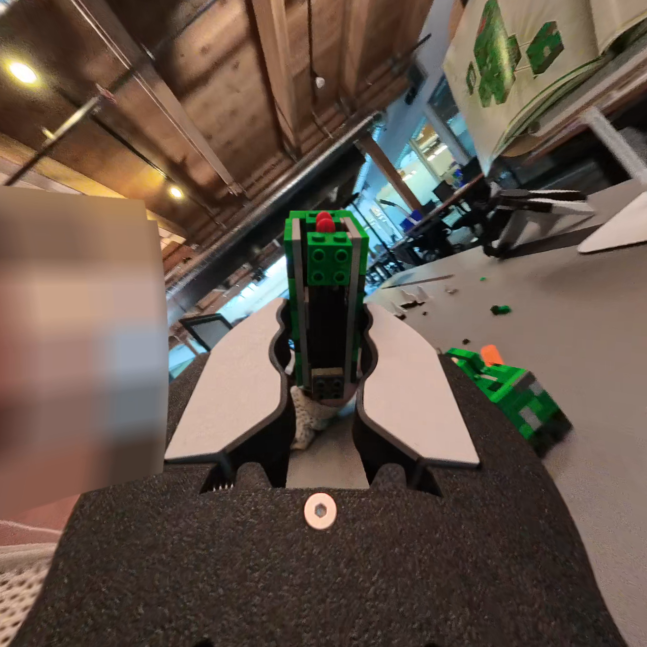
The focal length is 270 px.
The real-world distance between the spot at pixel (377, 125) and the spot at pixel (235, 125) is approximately 2.55 metres.
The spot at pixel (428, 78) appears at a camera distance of 4.61 metres.
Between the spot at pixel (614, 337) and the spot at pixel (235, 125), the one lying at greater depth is the spot at pixel (235, 125).
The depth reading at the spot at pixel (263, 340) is 0.10 metres.
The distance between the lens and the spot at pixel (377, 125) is 4.81 metres.
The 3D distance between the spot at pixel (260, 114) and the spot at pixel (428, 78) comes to 3.02 metres.
